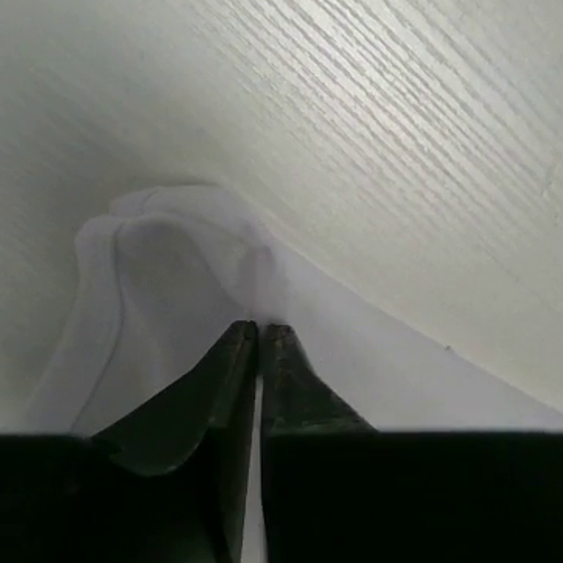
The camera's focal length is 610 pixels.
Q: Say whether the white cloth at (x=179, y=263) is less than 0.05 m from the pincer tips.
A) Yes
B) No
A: A
